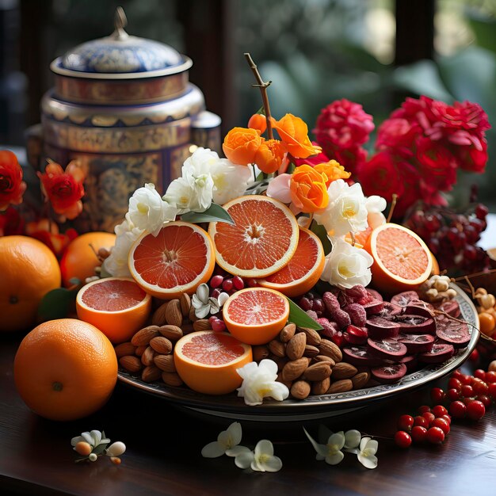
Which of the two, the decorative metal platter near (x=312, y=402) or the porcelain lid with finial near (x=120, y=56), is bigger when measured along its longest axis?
The decorative metal platter

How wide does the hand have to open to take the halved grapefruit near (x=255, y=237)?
Approx. 3.1 inches

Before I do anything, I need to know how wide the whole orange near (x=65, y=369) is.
Approx. 3.3 inches

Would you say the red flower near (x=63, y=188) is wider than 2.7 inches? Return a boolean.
False

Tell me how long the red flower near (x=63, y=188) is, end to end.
Approx. 2.2 inches

